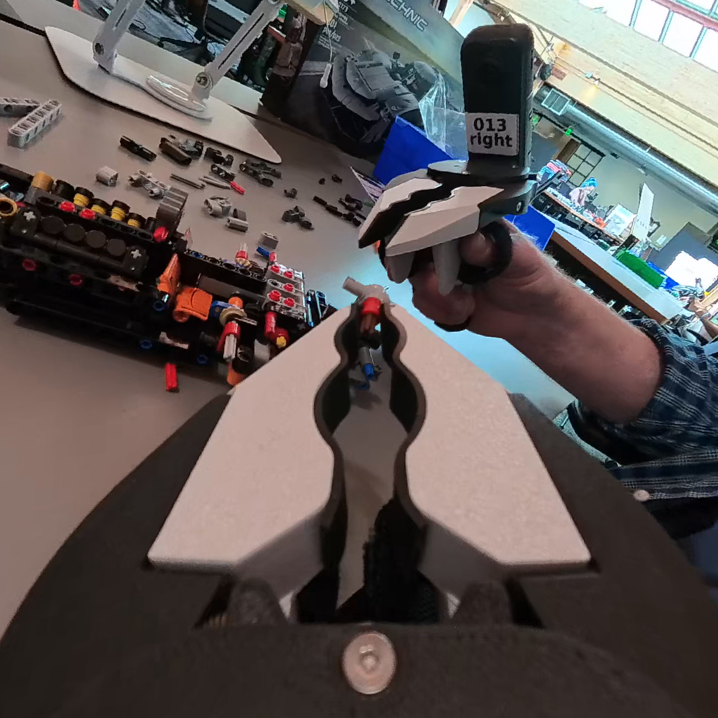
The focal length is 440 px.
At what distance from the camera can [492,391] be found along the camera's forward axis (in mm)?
94

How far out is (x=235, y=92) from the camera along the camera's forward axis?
2.316 feet

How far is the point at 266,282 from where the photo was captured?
235mm

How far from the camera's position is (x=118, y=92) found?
1.407ft

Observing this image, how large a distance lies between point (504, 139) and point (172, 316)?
0.839ft

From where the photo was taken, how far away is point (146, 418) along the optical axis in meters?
0.185

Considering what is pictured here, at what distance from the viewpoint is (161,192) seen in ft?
1.065

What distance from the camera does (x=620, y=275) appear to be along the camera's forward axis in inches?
70.08

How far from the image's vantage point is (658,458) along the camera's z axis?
36.7 centimetres

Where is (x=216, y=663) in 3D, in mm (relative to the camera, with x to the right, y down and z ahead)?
(-16, 34, 50)

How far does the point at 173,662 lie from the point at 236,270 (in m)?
0.203

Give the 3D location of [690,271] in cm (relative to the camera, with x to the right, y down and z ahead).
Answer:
(363.9, -95.4, 472.2)

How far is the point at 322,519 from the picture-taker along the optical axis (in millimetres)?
70

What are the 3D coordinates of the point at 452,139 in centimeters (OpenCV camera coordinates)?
(15.2, -35.1, 69.8)
